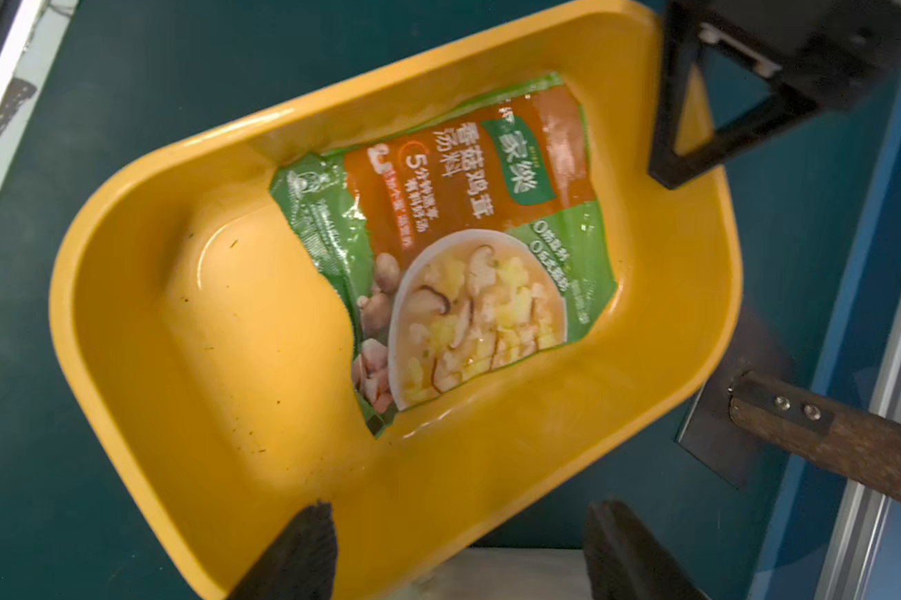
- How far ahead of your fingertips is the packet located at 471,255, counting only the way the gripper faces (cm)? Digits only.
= 15
